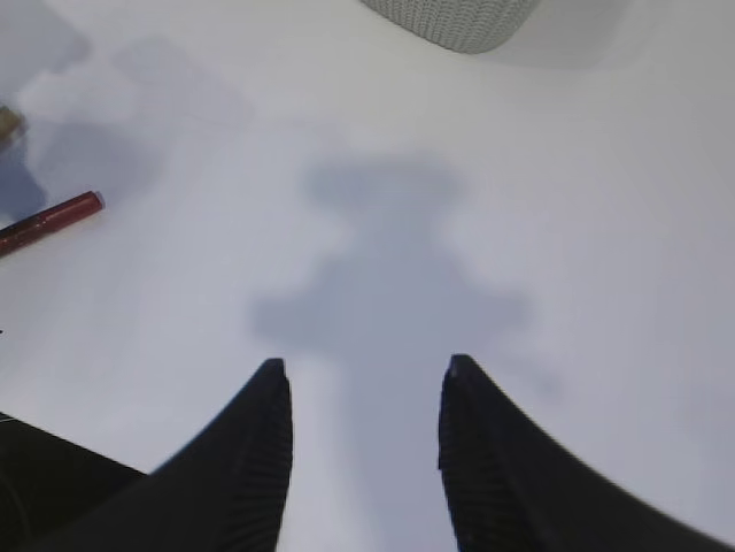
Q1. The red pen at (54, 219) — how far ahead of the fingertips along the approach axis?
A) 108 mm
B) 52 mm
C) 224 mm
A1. C) 224 mm

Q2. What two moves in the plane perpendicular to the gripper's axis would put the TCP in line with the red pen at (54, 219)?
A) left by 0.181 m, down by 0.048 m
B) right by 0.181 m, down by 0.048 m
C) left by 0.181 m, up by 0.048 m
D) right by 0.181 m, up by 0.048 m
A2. A) left by 0.181 m, down by 0.048 m

